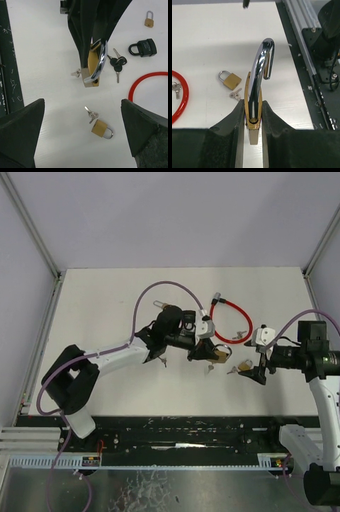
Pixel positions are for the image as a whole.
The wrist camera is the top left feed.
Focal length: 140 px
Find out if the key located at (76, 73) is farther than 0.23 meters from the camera yes
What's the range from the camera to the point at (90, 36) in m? It's roughly 0.186 meters from the lens.
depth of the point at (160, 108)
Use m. It's roughly 0.420 meters from the lens.
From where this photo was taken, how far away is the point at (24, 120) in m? It's 0.099 meters away.
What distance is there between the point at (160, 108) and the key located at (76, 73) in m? The distance is about 0.281 meters.
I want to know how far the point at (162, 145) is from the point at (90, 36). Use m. Looks like 0.154 meters.
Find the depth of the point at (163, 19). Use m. Its depth is about 0.519 meters.
